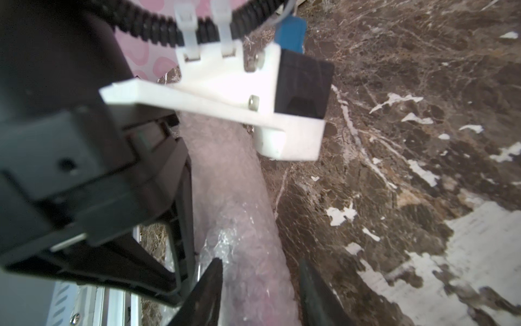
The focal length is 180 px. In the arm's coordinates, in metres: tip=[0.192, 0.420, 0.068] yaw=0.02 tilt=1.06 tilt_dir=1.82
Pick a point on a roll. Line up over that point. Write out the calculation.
Roll: pixel (240, 226)
Where the gripper would land: (264, 268)
Gap right in the picture ≈ -0.016 m
Gap up in the picture ≈ 0.021 m
Picture right, in the arm's axes = (cos(yaw), sin(yaw)) = (cos(0.02), sin(0.02)) = (1.000, 0.020)
Picture up, in the arm's axes = (-sin(yaw), cos(yaw)) = (-0.020, 1.000)
Move = gap right · picture right + gap up · picture up = -0.016 · (1.000, 0.020) + 0.021 · (-0.020, 1.000) = (-0.016, 0.021) m
Target = tip + move = (0.192, 0.420) + (-0.016, 0.021) = (0.176, 0.441) m
Length of the move = √((-0.016)² + 0.021²) = 0.026 m
Already lined up (within 0.02 m)? 0.026 ≥ 0.02, so no
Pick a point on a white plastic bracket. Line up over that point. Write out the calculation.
White plastic bracket: pixel (226, 93)
Where the gripper would land: (264, 268)
Gap right in the picture ≈ 0.005 m, after correcting for the viewing angle (in raw pixels, the point is left of the landing spot)
Gap up in the picture ≈ 0.062 m
Picture right, in the arm's axes = (cos(yaw), sin(yaw)) = (cos(0.02), sin(0.02)) = (1.000, 0.020)
Picture up, in the arm's axes = (-sin(yaw), cos(yaw)) = (-0.020, 1.000)
Move = gap right · picture right + gap up · picture up = 0.005 · (1.000, 0.020) + 0.062 · (-0.020, 1.000) = (0.004, 0.062) m
Target = tip + move = (0.192, 0.420) + (0.004, 0.062) = (0.196, 0.482) m
Length of the move = √(0.004² + 0.062²) = 0.062 m
Already lined up (within 0.02 m)? 0.062 ≥ 0.02, so no
